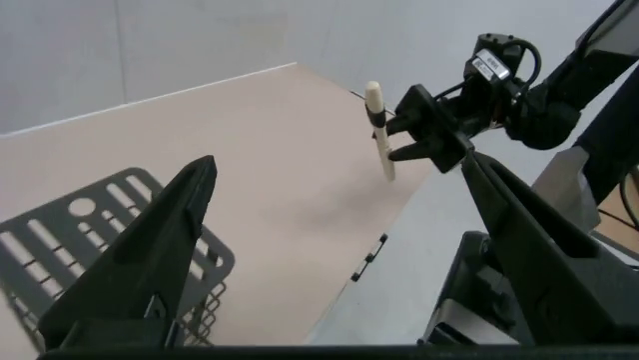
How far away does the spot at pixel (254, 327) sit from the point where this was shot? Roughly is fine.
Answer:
~0.42 metres
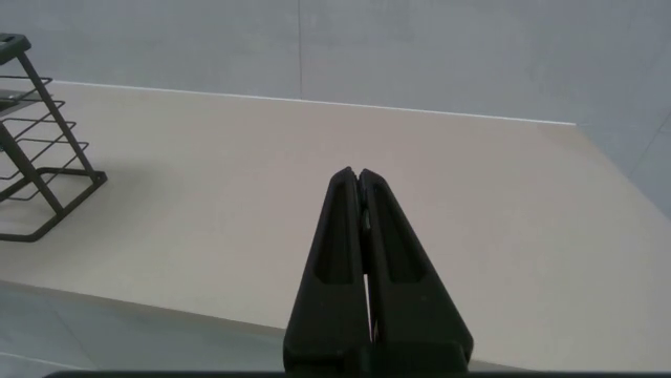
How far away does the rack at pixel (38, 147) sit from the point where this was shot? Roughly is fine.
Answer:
~0.55 metres
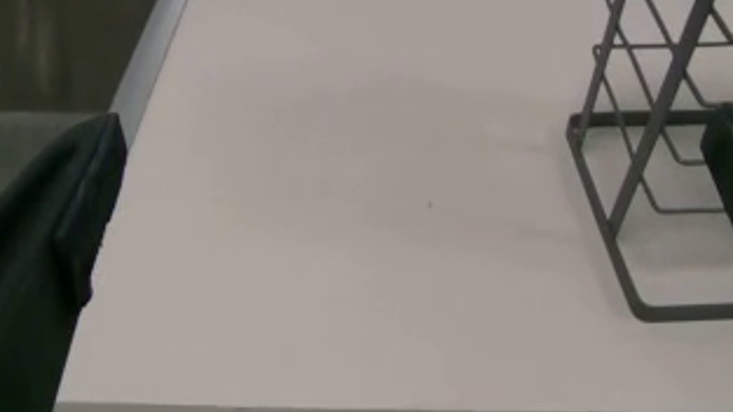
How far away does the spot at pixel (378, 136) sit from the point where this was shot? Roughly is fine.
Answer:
~0.46 metres
